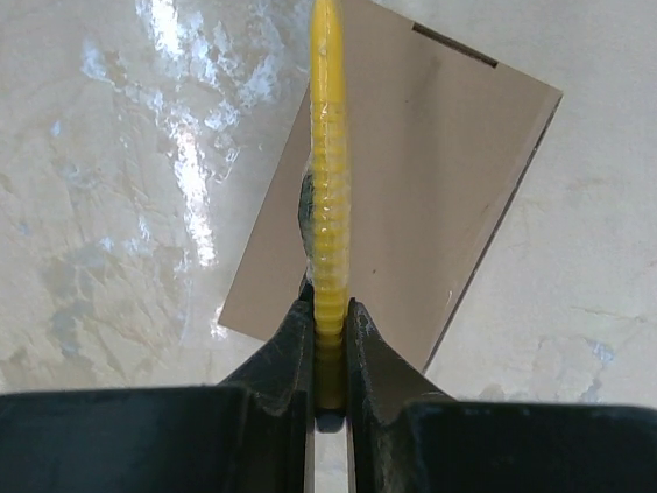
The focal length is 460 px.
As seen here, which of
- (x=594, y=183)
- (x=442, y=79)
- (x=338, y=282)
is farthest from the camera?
(x=594, y=183)

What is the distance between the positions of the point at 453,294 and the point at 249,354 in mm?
146

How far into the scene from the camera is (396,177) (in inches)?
10.24

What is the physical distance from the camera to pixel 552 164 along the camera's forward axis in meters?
0.292

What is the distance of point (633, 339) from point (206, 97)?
33.3 centimetres

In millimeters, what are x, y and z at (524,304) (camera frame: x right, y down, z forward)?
(135, 40, 312)

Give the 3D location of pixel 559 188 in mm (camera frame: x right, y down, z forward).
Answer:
(150, -38, 295)

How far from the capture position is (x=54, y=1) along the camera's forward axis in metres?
0.271

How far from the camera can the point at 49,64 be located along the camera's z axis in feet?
0.914

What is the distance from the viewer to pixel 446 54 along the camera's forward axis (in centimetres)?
24.6

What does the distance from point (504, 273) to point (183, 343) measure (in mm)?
226

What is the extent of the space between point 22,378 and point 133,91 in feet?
0.712

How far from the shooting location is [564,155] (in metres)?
0.290

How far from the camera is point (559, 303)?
1.024 feet

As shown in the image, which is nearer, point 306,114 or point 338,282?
point 338,282

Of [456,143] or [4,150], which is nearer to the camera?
[456,143]

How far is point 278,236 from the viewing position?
0.268 meters

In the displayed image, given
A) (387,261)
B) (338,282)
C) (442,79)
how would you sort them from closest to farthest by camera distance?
(338,282)
(442,79)
(387,261)

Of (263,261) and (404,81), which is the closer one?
(404,81)

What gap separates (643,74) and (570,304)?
153 mm

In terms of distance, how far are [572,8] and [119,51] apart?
0.896 ft

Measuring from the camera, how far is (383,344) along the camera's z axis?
104 mm

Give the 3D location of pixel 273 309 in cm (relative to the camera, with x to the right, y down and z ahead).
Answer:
(-3.3, 3.8, 27.8)
